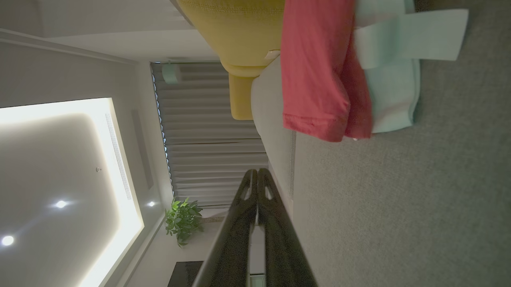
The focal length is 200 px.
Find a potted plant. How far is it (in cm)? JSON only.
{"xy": [183, 223], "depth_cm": 352.0}
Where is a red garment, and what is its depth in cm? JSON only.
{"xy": [325, 92], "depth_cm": 16.1}
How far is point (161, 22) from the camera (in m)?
1.586
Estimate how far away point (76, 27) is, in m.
1.550
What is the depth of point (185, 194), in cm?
433.7
